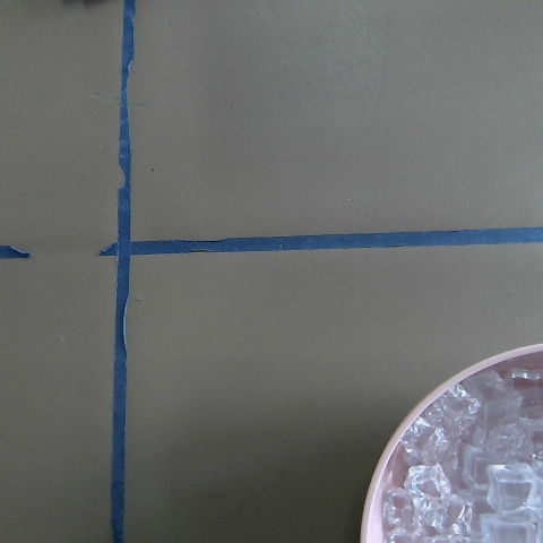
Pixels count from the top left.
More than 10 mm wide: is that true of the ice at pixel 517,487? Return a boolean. true
